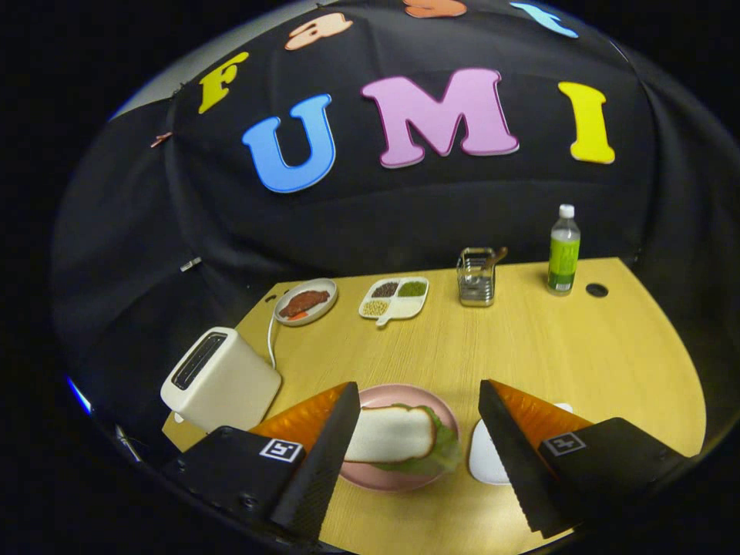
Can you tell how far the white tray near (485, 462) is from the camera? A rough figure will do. about 21 cm
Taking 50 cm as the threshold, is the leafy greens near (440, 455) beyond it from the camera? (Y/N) N
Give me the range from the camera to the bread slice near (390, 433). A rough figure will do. about 29 cm
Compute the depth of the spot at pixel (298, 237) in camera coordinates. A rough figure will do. about 82 cm
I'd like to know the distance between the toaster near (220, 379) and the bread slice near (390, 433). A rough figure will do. about 28 cm
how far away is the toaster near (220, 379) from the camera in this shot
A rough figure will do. about 33 cm
